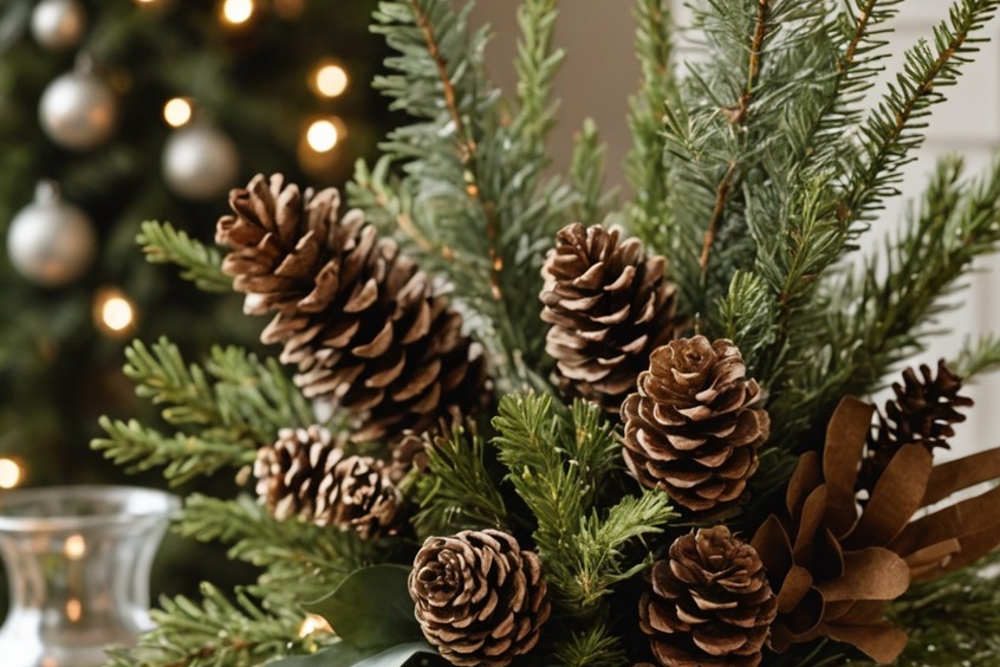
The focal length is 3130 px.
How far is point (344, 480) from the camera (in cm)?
118.3
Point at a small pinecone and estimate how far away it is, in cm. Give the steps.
Pixel: (603, 310)
Edges: (599, 225), (610, 412)
Size in the image = √((610 − 599)² + (412 − 225)²) = 187 px
Real size ≈ 6.8 cm
Distance from the camera = focal length × real size ÷ size in the image = 3130 × 6.8 ÷ 187 = 113.8 cm
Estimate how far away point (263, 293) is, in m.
1.164
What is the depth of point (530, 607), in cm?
111.6
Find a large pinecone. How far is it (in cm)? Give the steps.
Pixel: (348, 310)
Edges: (234, 189), (454, 416)
Size in the image = √((454 − 234)² + (416 − 189)²) = 316 px
Real size ≈ 11.9 cm
Distance from the camera = focal length × real size ÷ size in the image = 3130 × 11.9 ÷ 316 = 117.9 cm
